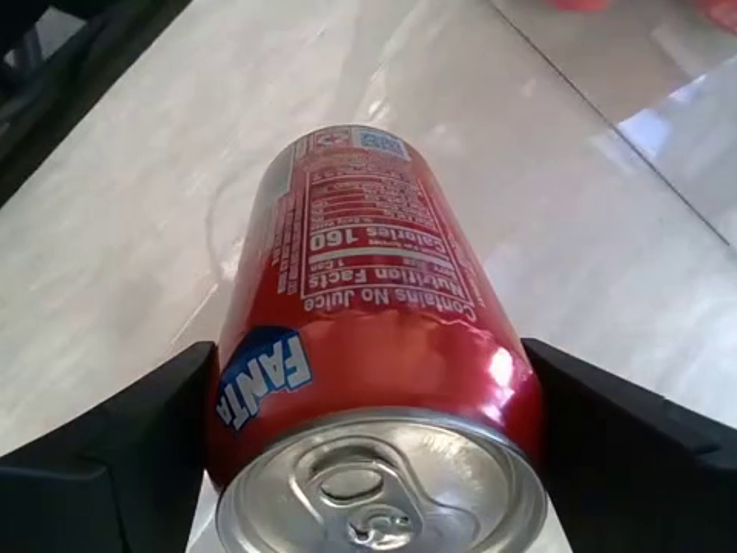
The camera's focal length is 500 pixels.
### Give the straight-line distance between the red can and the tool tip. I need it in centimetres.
4.1

